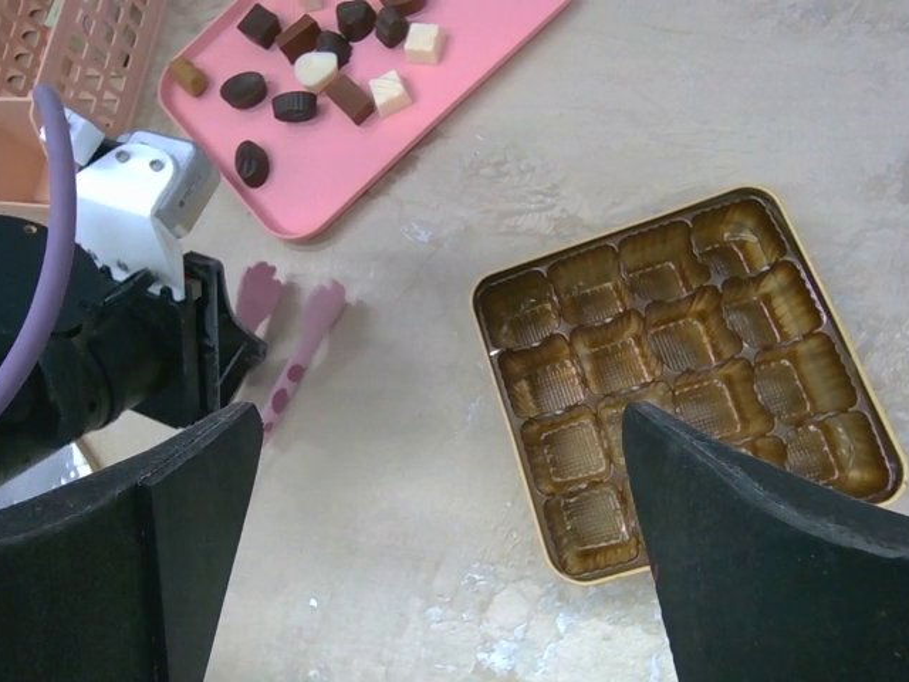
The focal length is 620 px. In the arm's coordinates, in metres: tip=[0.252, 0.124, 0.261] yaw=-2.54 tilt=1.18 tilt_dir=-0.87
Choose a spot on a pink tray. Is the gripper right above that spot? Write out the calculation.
Pink tray: at (331, 157)
Going straight down, the gripper lands at: (528, 474)
Gap right in the picture ≈ -0.145 m
Gap up in the picture ≈ 0.244 m
Picture right, in the arm's axes = (cos(yaw), sin(yaw)) = (cos(-2.54), sin(-2.54)) = (-0.824, -0.566)
Picture up, in the arm's axes = (-sin(yaw), cos(yaw)) = (0.566, -0.824)
Move = gap right × picture right + gap up × picture up = -0.145 × (-0.824, -0.566) + 0.244 × (0.566, -0.824) = (0.258, -0.119) m
Target = tip + move = (0.252, 0.124) + (0.258, -0.119) = (0.510, 0.005) m
Length of the move = √(0.258² + (-0.119)²) = 0.284 m
Lined up (within 0.02 m)? 0.284 ≥ 0.02, so no
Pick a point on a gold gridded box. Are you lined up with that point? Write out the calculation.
Gold gridded box: at (675, 316)
Going straight down, the gripper lands at: (528, 474)
Gap right in the picture ≈ 0.088 m
Gap up in the picture ≈ 0.093 m
Picture right, in the arm's axes = (cos(yaw), sin(yaw)) = (cos(-2.54), sin(-2.54)) = (-0.824, -0.566)
Picture up, in the arm's axes = (-sin(yaw), cos(yaw)) = (0.566, -0.824)
Move = gap right × picture right + gap up × picture up = 0.088 × (-0.824, -0.566) + 0.093 × (0.566, -0.824) = (-0.020, -0.126) m
Target = tip + move = (0.252, 0.124) + (-0.020, -0.126) = (0.232, -0.002) m
Length of the move = √((-0.020)² + (-0.126)²) = 0.128 m
Lined up (within 0.02 m)? 0.128 ≥ 0.02, so no
